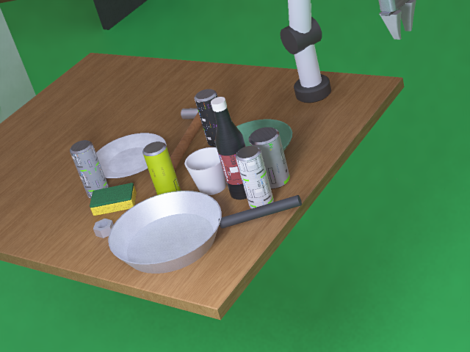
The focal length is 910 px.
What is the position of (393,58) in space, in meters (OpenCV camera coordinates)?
(0.658, -0.487, 3.768)

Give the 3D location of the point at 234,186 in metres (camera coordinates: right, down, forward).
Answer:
(-0.001, 0.023, 1.939)

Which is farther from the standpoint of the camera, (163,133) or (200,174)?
(163,133)

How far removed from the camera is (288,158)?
2046mm

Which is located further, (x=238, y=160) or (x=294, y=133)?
(x=294, y=133)

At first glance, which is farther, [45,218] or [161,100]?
[161,100]

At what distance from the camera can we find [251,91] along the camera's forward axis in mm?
2347

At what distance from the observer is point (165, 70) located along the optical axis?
2566 mm

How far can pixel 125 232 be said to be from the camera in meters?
1.92

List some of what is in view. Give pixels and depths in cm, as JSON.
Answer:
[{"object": "sponge", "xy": [113, 199], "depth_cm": 202.3}]

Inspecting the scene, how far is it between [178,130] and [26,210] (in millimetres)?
424

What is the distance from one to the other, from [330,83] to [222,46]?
6.800 ft

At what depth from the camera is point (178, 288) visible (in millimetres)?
1759

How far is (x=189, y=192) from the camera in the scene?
6.384ft

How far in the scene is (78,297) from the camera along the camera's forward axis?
2948 mm

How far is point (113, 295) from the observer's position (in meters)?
2.91

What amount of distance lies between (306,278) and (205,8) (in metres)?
2.27

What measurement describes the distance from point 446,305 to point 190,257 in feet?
3.35
